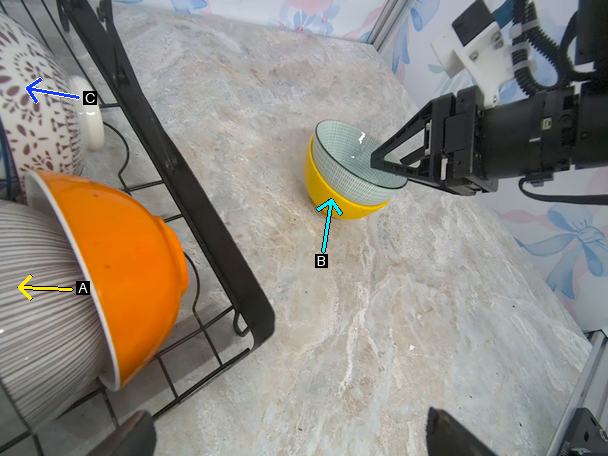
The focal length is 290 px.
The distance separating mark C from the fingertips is 0.20 m.
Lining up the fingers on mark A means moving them 0.10 m to the left and 0.03 m up.
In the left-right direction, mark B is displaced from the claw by 0.04 m to the right.
